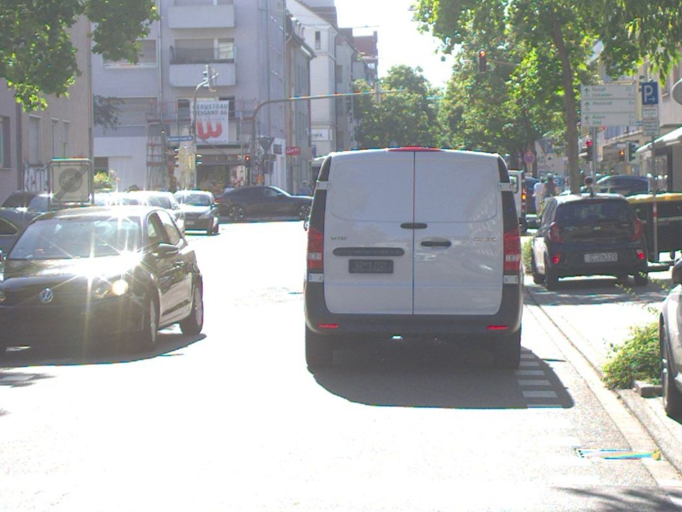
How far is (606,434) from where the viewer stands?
14.4 metres

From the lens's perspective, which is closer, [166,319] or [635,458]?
[635,458]

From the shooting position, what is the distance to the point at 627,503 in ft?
36.9

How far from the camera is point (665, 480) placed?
12.1 metres

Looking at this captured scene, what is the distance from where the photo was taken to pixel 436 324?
18.0m

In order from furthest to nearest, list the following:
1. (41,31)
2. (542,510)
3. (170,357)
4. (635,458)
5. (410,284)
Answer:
(41,31) > (170,357) > (410,284) > (635,458) > (542,510)

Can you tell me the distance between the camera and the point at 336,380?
708 inches

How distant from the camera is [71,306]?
21671 millimetres

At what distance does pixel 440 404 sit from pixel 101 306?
6.41 meters

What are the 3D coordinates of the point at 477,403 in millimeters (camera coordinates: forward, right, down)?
(16194, 994, 1061)

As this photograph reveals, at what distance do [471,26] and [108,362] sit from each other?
23936 millimetres

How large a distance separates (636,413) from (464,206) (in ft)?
10.4

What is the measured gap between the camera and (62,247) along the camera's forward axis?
23.8m

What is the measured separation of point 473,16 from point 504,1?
0.92 meters

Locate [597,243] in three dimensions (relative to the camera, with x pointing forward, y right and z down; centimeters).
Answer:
(3465, 400, -19)

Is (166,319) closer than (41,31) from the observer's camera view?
Yes

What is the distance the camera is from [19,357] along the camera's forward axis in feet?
70.5

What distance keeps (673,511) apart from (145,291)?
38.1 ft

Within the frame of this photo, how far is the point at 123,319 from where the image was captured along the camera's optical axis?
853 inches

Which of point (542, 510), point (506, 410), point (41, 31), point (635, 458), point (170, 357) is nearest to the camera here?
point (542, 510)

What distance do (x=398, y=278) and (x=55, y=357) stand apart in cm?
462

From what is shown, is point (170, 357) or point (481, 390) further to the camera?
point (170, 357)

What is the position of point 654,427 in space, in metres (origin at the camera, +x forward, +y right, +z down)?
(14.67, 2.06, 1.12)
